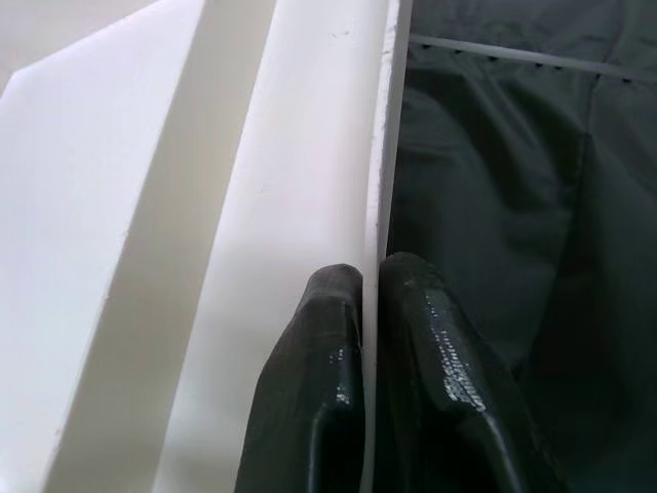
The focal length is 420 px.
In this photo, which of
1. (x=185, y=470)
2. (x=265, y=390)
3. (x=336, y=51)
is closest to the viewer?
(x=265, y=390)

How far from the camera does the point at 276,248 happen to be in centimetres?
14.6

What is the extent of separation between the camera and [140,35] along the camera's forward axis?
204 mm

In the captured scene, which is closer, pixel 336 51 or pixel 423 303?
pixel 423 303

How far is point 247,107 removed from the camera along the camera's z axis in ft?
0.594

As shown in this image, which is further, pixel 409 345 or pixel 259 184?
pixel 259 184

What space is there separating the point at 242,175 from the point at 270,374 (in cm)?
11.2

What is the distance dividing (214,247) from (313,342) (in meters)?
0.101

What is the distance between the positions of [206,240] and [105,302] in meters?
0.042

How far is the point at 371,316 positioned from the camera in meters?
0.077

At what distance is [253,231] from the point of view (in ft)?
0.499

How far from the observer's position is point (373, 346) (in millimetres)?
75

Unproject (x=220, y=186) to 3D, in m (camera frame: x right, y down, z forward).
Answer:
(-0.044, -0.023, 0.165)

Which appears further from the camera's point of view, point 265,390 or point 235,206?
point 235,206

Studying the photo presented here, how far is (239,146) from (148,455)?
11.5 cm

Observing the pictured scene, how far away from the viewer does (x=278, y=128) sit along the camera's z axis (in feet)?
0.553

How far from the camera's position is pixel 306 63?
0.176m

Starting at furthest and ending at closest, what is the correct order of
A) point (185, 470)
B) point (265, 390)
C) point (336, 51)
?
point (336, 51) → point (185, 470) → point (265, 390)

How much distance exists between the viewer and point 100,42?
0.222m

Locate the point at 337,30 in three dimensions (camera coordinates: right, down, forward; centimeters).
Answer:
(0.2, -9.2, 17.9)

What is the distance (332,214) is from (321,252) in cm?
1.5

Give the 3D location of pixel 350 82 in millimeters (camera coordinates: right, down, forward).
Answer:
(7, -65, 167)
